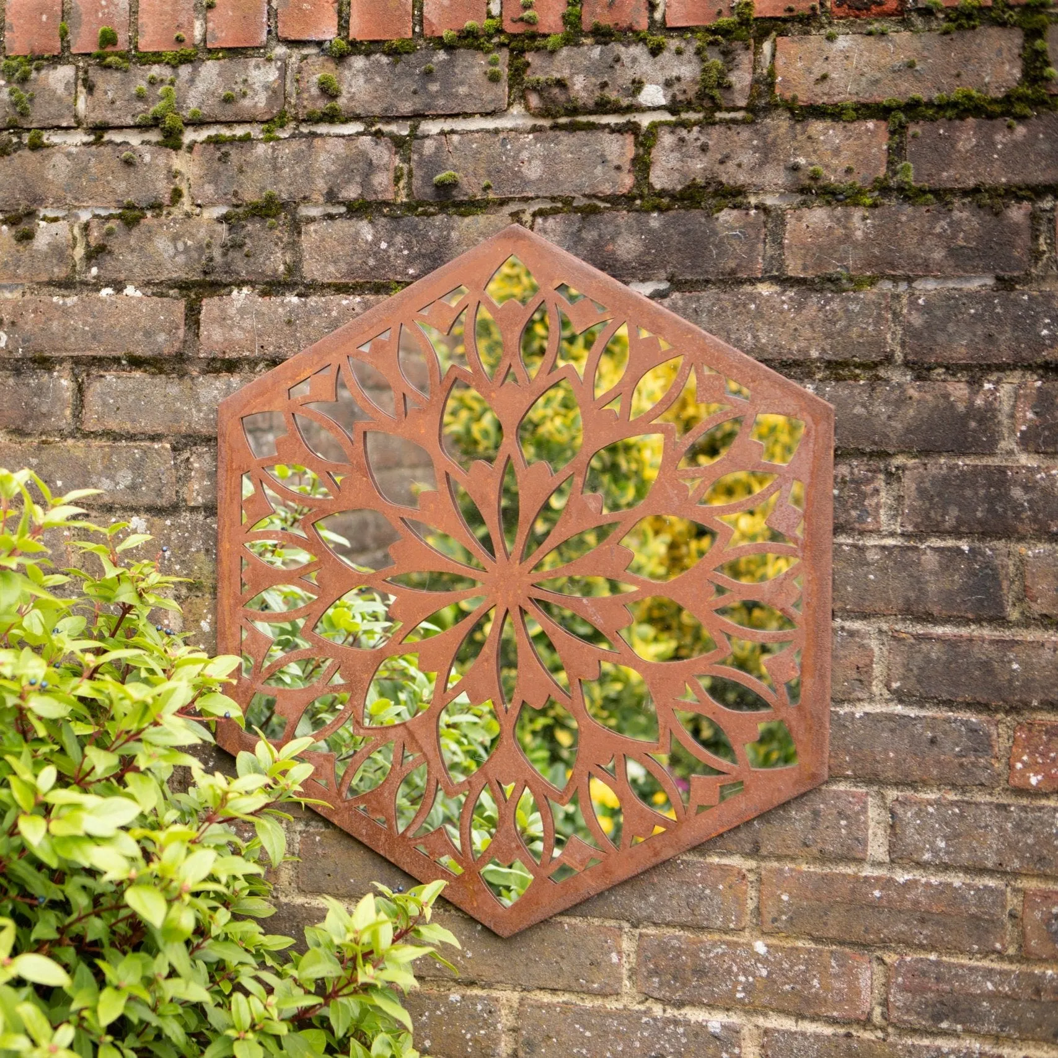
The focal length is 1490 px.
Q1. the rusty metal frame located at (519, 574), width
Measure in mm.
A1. The rusty metal frame located at (519, 574): about 568 millimetres.

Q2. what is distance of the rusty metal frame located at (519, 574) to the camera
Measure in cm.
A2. Maybe 137.4 centimetres.

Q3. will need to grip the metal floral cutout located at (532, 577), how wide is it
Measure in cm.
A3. That'd be about 58.1 centimetres.

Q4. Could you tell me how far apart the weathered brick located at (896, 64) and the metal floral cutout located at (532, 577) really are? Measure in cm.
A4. That's roughly 56.3 centimetres.

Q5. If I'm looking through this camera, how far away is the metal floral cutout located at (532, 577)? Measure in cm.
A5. The camera is 137.4 centimetres from the metal floral cutout located at (532, 577).

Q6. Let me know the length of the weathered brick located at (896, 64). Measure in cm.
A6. 21.7 centimetres.

